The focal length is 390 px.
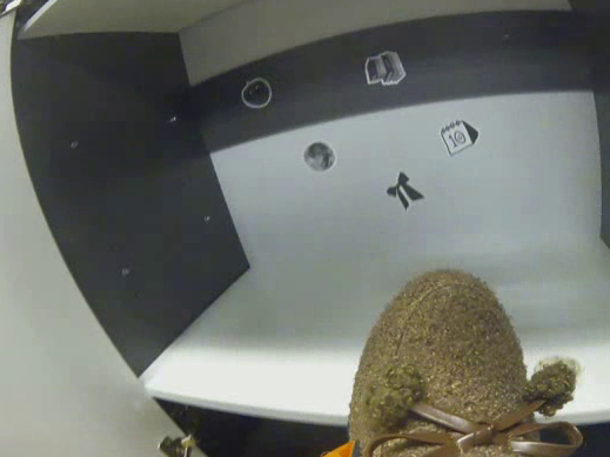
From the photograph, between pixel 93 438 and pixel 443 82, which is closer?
pixel 93 438

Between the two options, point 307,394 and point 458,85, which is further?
point 458,85

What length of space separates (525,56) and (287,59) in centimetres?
28.3

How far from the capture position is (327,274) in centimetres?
47.5

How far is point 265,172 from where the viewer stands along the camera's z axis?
510mm

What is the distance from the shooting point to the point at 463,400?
0.099 meters

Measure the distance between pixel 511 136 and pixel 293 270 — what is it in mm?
346

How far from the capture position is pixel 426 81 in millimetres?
387

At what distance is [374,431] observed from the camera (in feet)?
0.330

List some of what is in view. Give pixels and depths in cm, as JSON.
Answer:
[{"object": "cabinet", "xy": [308, 336], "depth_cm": 33.8}]

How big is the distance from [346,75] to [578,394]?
43.2 cm

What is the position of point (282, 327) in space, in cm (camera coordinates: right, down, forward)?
(-2.5, 11.3, 37.0)

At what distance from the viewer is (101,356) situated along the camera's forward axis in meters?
0.296

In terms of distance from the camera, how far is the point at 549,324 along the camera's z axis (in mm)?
243

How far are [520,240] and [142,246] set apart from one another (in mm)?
446

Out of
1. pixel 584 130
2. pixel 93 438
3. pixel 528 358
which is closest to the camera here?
pixel 528 358

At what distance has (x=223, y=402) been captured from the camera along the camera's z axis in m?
0.273

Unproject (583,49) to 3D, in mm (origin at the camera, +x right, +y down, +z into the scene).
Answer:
(283, -246, 283)
